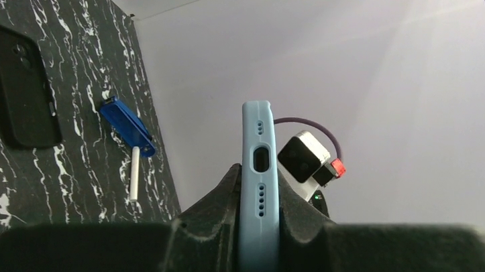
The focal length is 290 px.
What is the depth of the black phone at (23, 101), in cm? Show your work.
Actual size: about 15.3 cm
Endpoints: (8, 29), (33, 147)
Apparent size = sqrt((33 - 8)^2 + (147 - 29)^2) = 121 px
Depth = focal length * actual size / apparent size = 290 * 15.3 / 121 = 36.7 cm
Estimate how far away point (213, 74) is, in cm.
84.0
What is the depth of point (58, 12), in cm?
48.0
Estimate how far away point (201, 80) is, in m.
0.840
